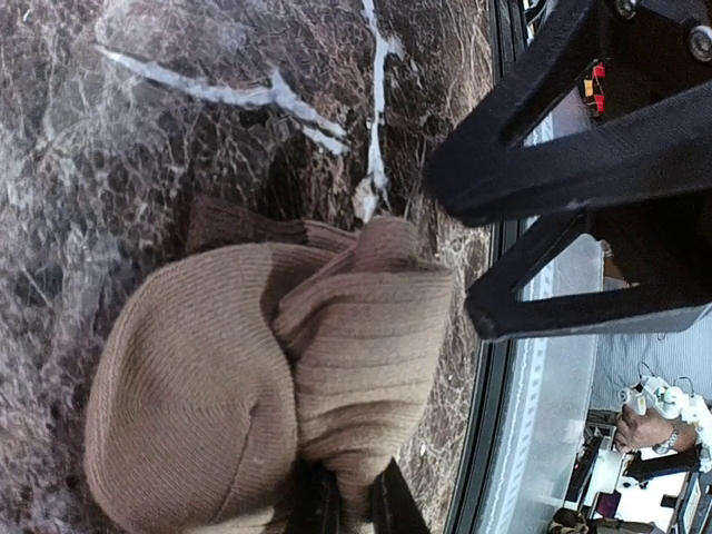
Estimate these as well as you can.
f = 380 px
distance from camera to the spot at pixel x=180, y=275: 7 cm
the spot at pixel x=228, y=45 vs the spot at pixel x=467, y=324 closest: The spot at pixel x=228, y=45
the spot at pixel x=288, y=171 camera depth: 10 cm
